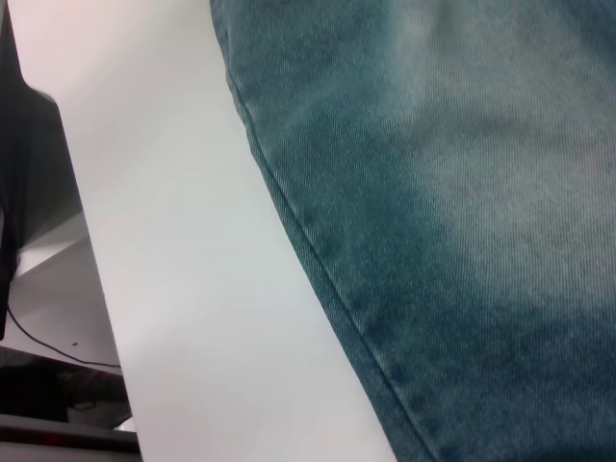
camera range to the point at x=149, y=74 (inches): 14.9
camera range to the point at x=96, y=145 (inches): 14.8
camera range to the point at x=358, y=147 (inches): 10.7
camera range to the point at x=189, y=356 (inches): 11.1
camera range to the point at x=272, y=221 (inches): 11.4
camera range to the point at x=217, y=187 (inches): 12.4
est. distance the point at x=358, y=147 to the point at x=96, y=145 (inches): 7.5
